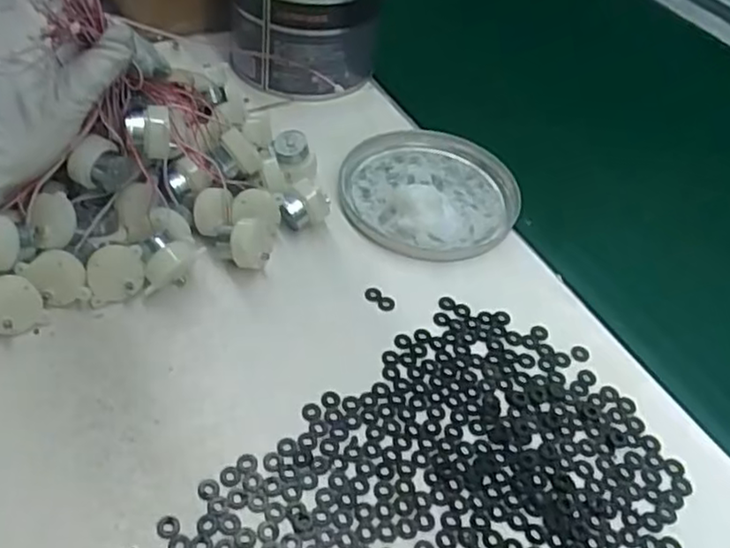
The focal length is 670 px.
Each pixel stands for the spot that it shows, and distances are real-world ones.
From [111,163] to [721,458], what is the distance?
15.17 inches

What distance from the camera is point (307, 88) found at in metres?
0.558

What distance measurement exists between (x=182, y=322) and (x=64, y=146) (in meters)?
0.121

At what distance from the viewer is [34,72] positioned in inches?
14.19

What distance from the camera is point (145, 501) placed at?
0.322 metres

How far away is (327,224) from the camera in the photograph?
1.516 ft

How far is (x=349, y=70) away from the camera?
567 mm

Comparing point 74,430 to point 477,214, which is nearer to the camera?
point 74,430

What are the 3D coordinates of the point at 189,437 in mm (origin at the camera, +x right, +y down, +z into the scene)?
(-93, 86, 350)

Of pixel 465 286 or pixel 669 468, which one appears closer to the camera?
pixel 669 468

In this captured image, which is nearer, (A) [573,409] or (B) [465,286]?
(A) [573,409]

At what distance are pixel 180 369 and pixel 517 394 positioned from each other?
0.634ft

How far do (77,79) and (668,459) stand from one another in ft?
1.262

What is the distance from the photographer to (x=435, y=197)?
18.47 inches

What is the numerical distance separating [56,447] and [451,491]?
20.4 centimetres

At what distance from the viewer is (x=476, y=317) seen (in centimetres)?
43.0

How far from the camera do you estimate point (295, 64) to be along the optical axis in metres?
0.540

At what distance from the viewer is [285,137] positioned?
480 mm

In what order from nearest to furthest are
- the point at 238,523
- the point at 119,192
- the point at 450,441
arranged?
the point at 238,523, the point at 450,441, the point at 119,192

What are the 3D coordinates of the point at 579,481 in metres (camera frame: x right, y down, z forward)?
(0.112, 0.109, 0.364)

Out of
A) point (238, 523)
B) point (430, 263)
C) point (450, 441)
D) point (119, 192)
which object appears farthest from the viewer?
point (430, 263)

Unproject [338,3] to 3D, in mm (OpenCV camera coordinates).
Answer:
(-20, -203, 505)

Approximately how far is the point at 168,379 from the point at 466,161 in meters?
0.286
